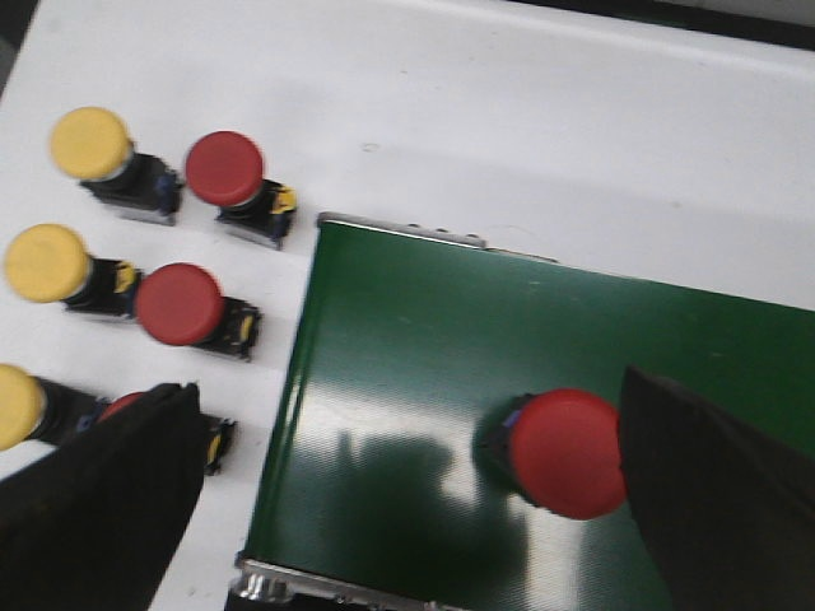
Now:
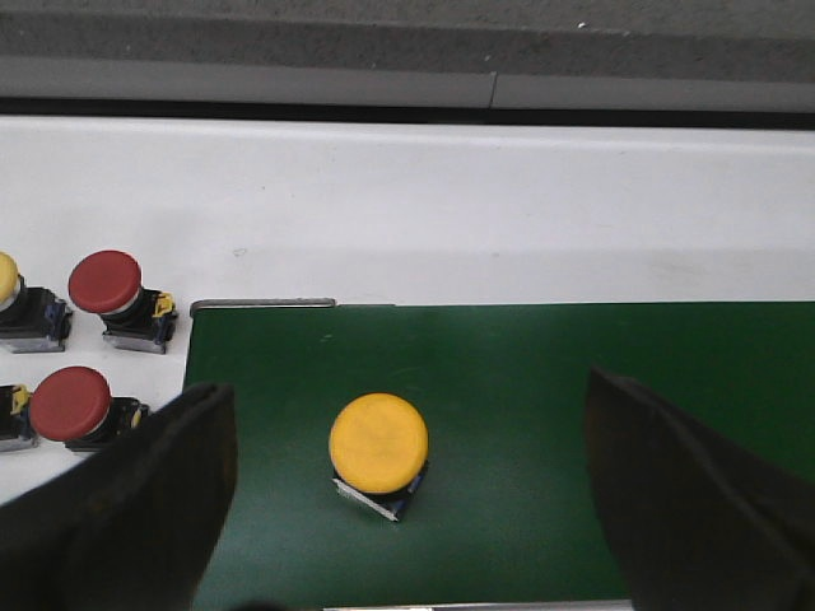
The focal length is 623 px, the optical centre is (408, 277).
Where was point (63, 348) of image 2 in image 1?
[172, 222]
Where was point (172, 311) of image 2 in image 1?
[293, 208]
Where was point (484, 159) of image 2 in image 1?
[679, 76]
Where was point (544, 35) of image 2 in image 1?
out of view
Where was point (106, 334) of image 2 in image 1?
[219, 220]
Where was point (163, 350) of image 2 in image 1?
[278, 246]
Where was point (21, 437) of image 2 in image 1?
[124, 315]
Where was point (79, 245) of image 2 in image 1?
[193, 106]
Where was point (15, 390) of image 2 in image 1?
[121, 266]
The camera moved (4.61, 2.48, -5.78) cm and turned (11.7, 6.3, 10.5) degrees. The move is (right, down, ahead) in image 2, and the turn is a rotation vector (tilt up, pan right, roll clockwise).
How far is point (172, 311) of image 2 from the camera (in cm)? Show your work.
In image 1: (293, 208)
Lens distortion: small
Without the rotation = (293, 208) rotated by (-11.7, -6.3, -10.5) degrees = (221, 364)
Parallax in y = 364 - 311 = 53 px
Pixels from centre = 364 - 277 = 87 px
Depth = (focal length * move down - pixels from centre * move ahead) / parallax = (623 * 2.48 - 87 * (-5.78)) / 53 = (1545.04 - (-502.86)) / 53 = 2047.9 / 53 = 38.6 cm
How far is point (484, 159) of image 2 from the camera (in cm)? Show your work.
In image 1: (679, 76)
Lens distortion: small
Without the rotation = (679, 76) rotated by (-11.7, -6.3, -10.5) degrees = (564, 178)
Parallax in x = 564 - 484 = 80 px
Pixels from centre = 564 - 408 = 156 px
Depth = (focal length * move right - pixels from centre * move ahead) / parallax = (623 * 4.61 - 156 * (-5.78)) / 80 = (2872.03 - (-901.68)) / 80 = 3773.71 / 80 = 47.2 cm
